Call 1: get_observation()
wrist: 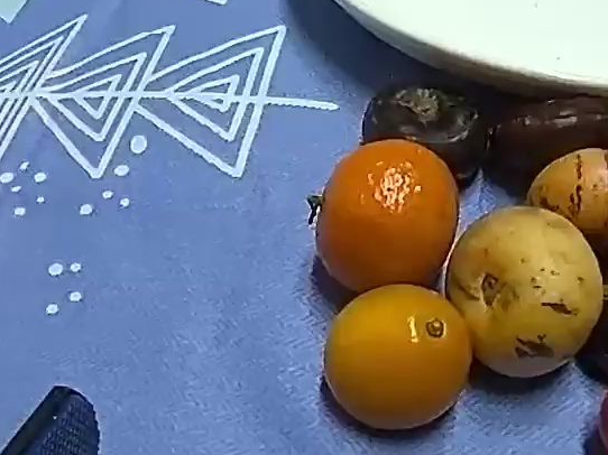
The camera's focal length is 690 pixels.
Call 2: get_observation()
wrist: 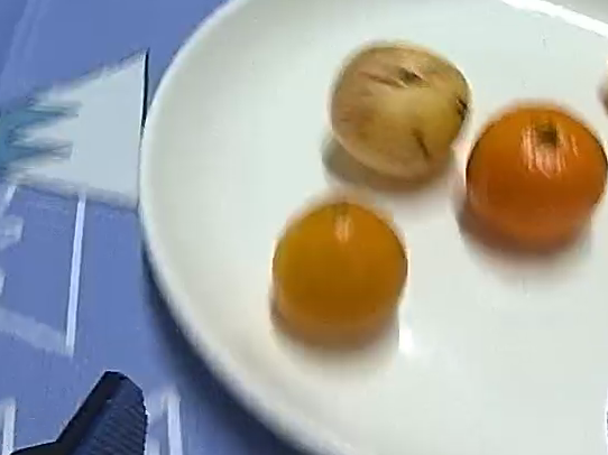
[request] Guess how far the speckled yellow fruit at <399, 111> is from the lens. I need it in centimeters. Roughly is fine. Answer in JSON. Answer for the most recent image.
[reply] {"result_cm": 22}
